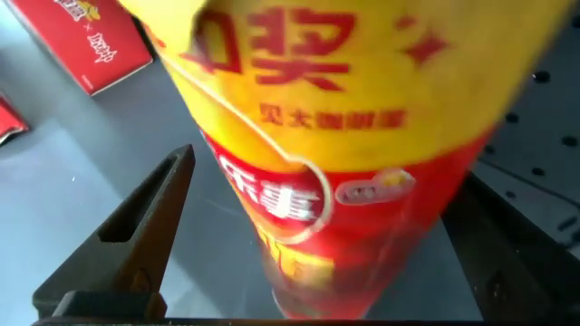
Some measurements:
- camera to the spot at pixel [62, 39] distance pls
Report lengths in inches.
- 11.5 inches
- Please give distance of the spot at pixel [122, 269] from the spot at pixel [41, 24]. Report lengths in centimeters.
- 32.5 centimeters
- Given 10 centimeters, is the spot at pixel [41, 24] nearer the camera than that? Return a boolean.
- false
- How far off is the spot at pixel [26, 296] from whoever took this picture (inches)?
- 8.3 inches
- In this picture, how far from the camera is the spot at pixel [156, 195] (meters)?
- 0.088 meters
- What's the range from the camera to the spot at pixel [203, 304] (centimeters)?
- 19.6 centimeters
